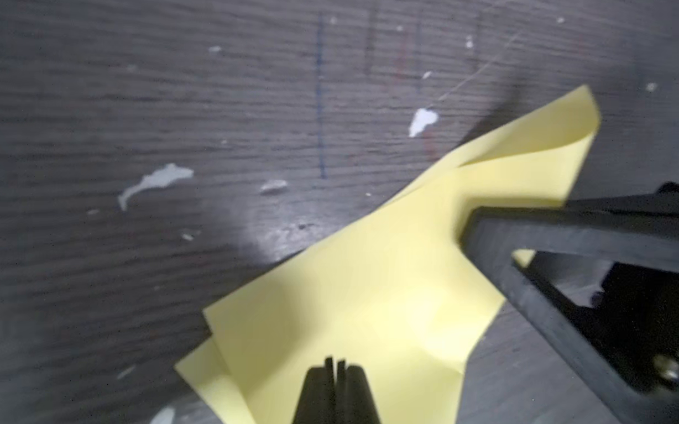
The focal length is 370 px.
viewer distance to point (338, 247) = 11.0cm.
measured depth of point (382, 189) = 11.3cm.
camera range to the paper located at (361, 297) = 11.8cm.
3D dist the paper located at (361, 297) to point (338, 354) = 1.8cm.
